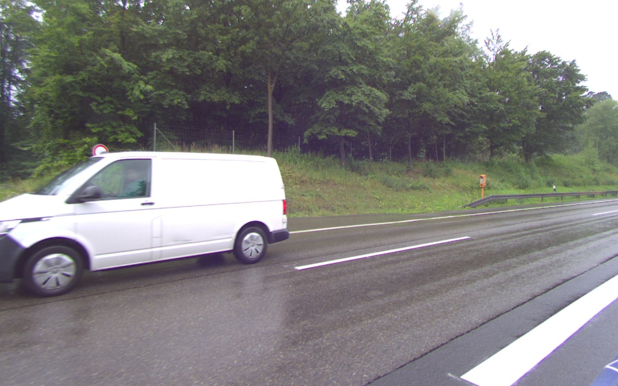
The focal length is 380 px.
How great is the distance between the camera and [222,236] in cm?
652

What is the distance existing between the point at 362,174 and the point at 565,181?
27.8m

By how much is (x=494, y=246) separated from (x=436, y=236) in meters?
1.63

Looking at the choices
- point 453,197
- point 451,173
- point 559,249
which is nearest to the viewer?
point 559,249

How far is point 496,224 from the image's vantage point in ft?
43.0

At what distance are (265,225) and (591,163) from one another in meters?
64.3

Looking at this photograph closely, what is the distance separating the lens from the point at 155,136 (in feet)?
67.9

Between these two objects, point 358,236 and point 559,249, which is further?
point 358,236

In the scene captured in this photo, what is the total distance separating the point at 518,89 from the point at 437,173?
1399 cm

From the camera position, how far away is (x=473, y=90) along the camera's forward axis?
35599 millimetres

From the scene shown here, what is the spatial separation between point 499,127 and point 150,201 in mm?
37397

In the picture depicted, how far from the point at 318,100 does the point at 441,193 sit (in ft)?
32.6

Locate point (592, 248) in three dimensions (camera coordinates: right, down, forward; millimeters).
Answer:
(6182, 1169, 8300)

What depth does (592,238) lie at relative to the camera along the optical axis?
9.90 metres

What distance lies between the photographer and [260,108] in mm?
22576

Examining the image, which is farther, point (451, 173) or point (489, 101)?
point (489, 101)

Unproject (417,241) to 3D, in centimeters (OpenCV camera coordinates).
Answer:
(260, 112, 911)

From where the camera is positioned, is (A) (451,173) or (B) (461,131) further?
(B) (461,131)

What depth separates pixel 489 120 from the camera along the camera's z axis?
123ft

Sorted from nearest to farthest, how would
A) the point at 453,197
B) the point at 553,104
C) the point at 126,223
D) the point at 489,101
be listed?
the point at 126,223
the point at 453,197
the point at 489,101
the point at 553,104

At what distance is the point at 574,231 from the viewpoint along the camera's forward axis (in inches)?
447

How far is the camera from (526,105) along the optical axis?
37766mm

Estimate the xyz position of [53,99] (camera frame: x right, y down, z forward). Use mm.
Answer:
(-11948, -4226, 17789)
